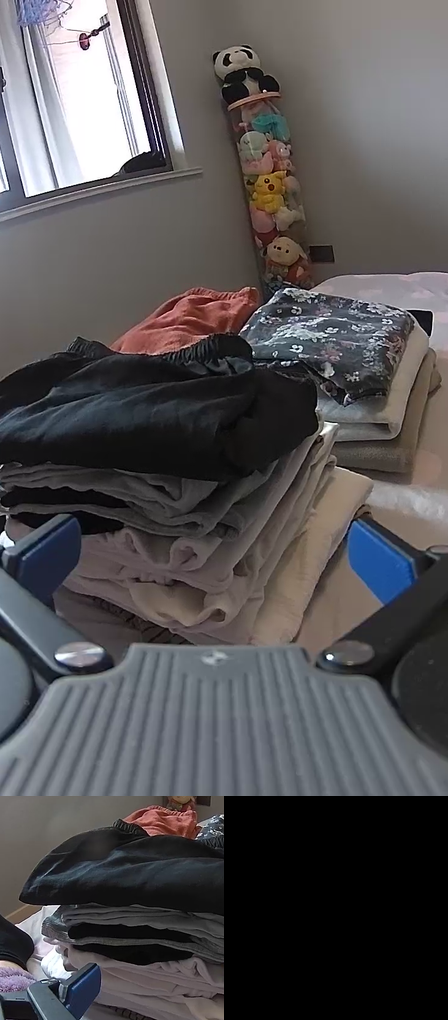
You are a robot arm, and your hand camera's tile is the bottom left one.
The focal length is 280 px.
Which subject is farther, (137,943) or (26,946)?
(26,946)

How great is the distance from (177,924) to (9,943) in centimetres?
26.0

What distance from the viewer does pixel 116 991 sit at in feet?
0.827

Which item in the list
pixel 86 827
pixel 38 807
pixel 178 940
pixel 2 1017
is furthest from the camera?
pixel 86 827

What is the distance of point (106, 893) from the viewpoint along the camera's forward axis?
0.200 metres

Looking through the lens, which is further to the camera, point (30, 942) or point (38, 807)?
point (38, 807)

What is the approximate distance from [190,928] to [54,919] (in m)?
0.118

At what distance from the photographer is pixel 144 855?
0.734 feet

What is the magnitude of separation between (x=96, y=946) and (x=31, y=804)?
1.276 m

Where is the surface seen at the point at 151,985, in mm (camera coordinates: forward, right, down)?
(227, 32, 65)

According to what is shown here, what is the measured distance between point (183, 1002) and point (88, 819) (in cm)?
155.3

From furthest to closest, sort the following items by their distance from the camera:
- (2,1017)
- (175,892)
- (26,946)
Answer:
(26,946) > (175,892) > (2,1017)

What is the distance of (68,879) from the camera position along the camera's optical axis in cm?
21.5

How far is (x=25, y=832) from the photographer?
1342 mm

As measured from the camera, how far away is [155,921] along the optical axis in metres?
0.200

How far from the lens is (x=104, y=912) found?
21.2 cm

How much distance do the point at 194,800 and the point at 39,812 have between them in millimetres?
1278

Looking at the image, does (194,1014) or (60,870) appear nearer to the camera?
(194,1014)

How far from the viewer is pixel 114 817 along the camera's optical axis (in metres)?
1.792

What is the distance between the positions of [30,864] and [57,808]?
324 millimetres

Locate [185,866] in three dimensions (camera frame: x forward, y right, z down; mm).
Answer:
(190, 51, -29)

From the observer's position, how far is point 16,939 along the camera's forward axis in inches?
15.08

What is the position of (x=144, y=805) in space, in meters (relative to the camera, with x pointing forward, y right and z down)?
(1.983, 0.219, -0.757)
